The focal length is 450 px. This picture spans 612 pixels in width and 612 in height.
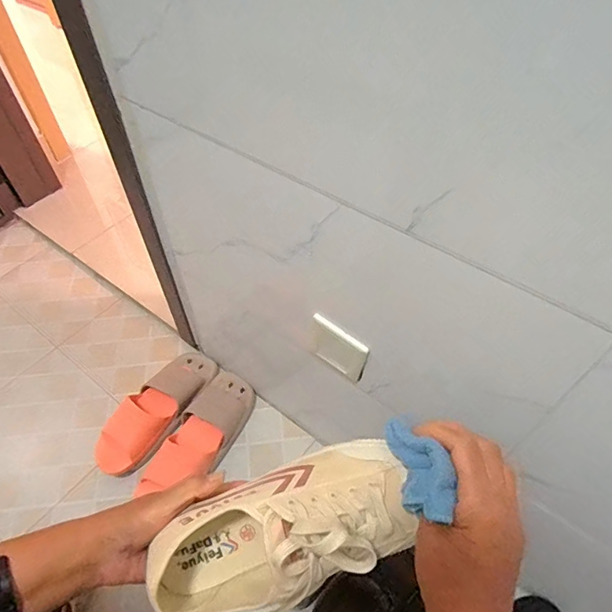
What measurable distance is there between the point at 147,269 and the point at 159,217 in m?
0.553

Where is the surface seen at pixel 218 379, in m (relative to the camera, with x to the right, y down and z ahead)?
(-0.184, 0.153, 0.934)

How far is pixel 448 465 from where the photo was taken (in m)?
0.311

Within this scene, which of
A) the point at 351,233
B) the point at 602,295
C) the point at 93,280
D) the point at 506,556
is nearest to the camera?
the point at 506,556

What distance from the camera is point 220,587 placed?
354 millimetres

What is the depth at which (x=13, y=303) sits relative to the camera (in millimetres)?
1083

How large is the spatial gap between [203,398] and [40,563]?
54.9 cm

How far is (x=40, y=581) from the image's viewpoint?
33.8cm

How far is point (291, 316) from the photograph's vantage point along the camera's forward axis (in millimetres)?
971

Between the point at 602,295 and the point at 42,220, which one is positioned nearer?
the point at 602,295

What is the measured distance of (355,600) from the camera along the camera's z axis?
25.20 inches

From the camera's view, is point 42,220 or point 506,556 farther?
point 42,220

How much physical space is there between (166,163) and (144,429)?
0.488 meters

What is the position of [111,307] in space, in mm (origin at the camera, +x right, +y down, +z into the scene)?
(-465, 4, 1068)

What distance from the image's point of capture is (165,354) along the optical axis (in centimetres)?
97.7

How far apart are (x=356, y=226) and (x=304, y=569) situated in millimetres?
682

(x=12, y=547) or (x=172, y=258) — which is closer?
(x=12, y=547)

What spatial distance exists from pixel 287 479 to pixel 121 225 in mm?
1050

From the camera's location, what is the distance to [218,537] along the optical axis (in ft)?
1.196

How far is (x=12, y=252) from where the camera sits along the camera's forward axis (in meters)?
1.170

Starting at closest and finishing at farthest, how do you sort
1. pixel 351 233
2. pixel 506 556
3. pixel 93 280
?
pixel 506 556
pixel 351 233
pixel 93 280

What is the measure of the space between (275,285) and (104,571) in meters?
0.655

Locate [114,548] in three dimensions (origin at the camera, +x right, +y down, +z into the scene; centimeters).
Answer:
(-15.1, 19.0, 34.8)
